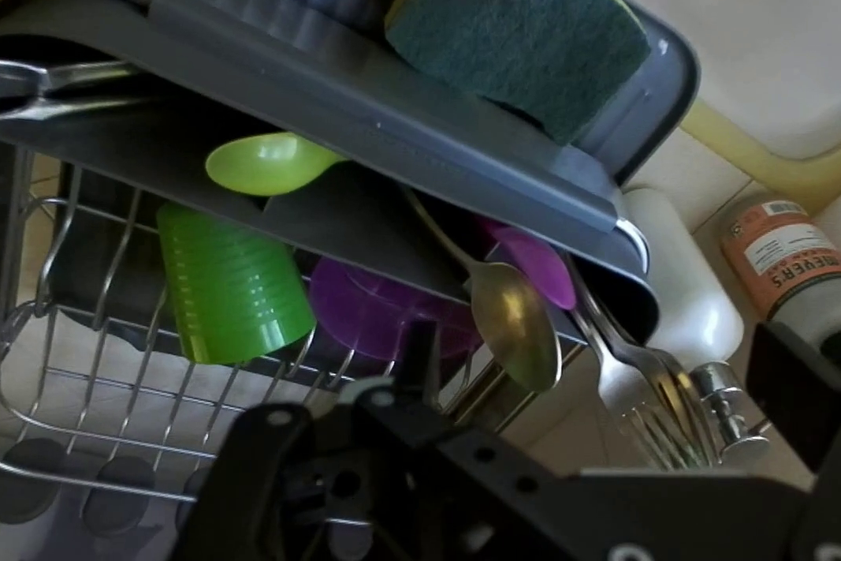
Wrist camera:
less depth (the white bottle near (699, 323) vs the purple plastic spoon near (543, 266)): The purple plastic spoon
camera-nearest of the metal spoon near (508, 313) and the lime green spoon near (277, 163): The lime green spoon
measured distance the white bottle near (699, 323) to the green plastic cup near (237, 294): 10.3 inches
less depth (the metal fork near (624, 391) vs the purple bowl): The metal fork
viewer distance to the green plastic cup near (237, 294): 12.2 inches
